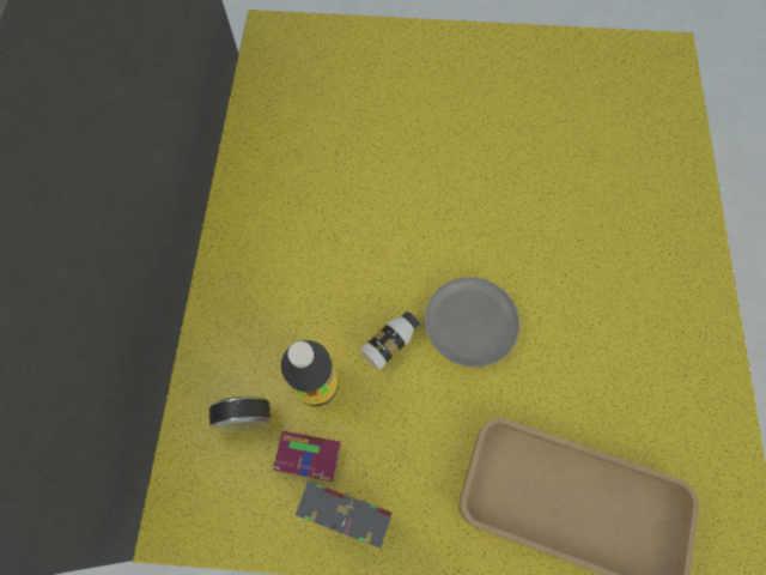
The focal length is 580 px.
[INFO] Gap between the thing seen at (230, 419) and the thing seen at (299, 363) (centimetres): 3.6
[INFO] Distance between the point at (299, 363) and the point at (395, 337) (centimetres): 19.9
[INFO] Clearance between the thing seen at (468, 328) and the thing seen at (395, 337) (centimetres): 0.9
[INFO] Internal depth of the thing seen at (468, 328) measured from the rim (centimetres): 1.3
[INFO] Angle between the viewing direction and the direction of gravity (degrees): 22
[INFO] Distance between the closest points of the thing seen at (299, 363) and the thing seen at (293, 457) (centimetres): 4.4
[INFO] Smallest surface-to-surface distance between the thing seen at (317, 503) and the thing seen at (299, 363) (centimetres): 11.8
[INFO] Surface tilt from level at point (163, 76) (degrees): 90
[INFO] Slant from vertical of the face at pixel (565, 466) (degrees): 90
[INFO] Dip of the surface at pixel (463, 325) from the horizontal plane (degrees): 0
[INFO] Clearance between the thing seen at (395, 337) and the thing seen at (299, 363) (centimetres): 4.8
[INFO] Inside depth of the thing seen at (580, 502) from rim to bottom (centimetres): 2.4
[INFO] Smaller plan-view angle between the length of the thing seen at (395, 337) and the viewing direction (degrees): 46
